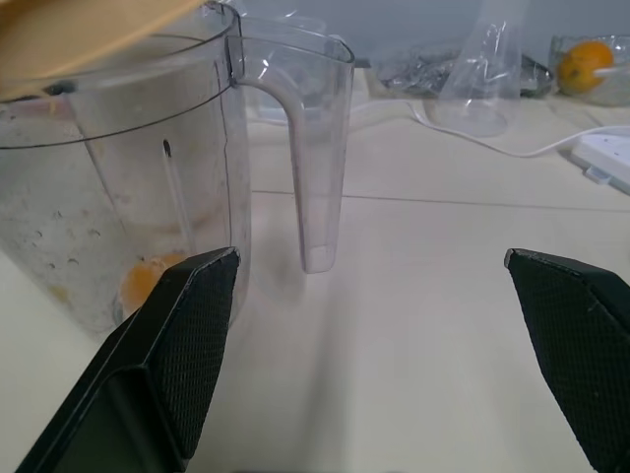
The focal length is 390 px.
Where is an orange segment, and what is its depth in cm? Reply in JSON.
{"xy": [589, 56], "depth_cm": 51.0}
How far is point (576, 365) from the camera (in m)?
0.074
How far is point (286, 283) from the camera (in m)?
0.281
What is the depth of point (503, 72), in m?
0.460
